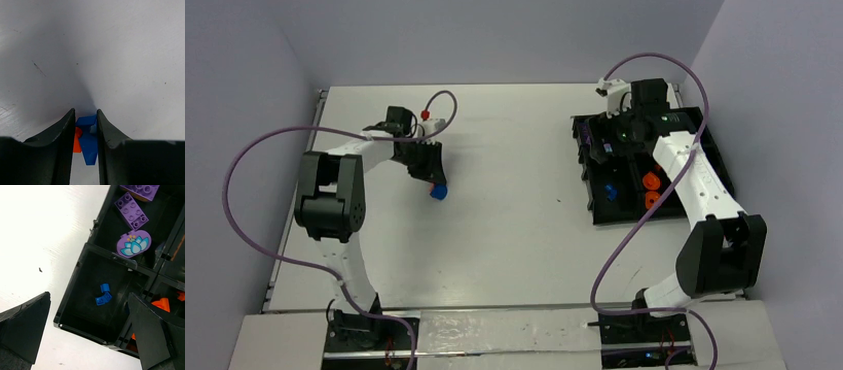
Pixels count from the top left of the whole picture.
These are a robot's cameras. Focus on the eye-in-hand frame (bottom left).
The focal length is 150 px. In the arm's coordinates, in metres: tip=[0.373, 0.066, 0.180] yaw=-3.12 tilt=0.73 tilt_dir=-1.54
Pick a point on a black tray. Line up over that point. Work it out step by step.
Black tray: pixel (83, 248)
Spot straight below the gripper: (93, 274)
Error right in the image ≈ -0.012 m
Error up in the image ≈ 0.048 m
Image right, in the arm's axes = (cos(yaw), sin(yaw)) = (cos(-3.12), sin(-3.12)) = (-1.000, -0.022)
Image up, in the arm's axes = (-sin(yaw), cos(yaw)) = (0.022, -1.000)
Move = error right * image right + error up * image up = -0.012 * (-1.000, -0.022) + 0.048 * (0.022, -1.000) = (0.013, -0.048) m
Target = tip + move = (0.373, 0.066) + (0.013, -0.048) = (0.386, 0.018) m
Distance to move = sqrt(0.013^2 + (-0.048)^2) = 0.050 m
Already lined up (within 0.02 m)? 0.050 >= 0.02, so no
